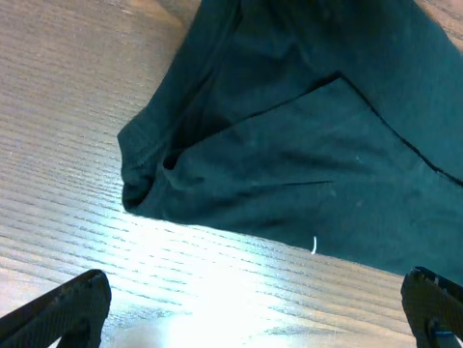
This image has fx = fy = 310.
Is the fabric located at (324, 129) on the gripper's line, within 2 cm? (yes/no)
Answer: no
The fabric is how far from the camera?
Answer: approx. 20.6 cm
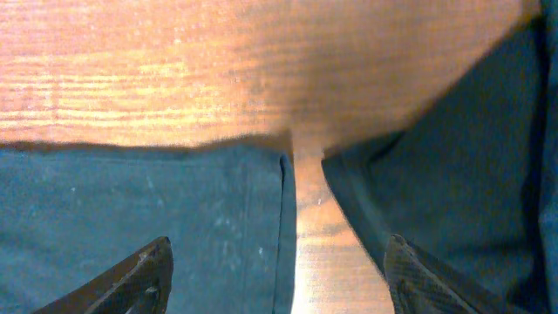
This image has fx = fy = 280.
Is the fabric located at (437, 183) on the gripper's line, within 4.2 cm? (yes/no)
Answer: no
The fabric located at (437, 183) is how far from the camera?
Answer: approx. 17.0 cm
